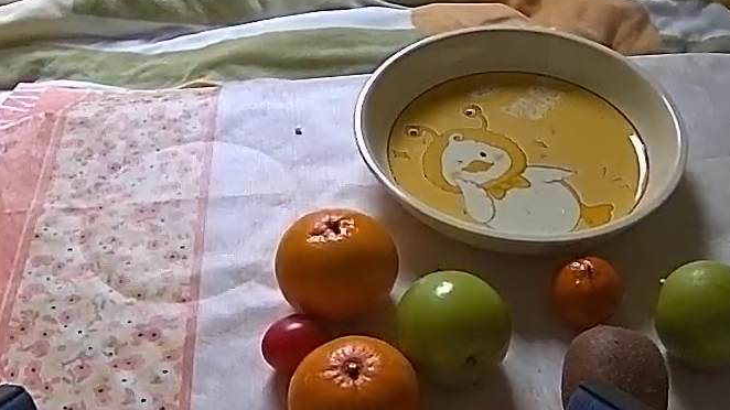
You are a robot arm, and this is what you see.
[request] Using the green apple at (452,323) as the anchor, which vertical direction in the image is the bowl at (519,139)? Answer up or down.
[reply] up
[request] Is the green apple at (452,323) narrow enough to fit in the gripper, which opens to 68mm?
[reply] yes
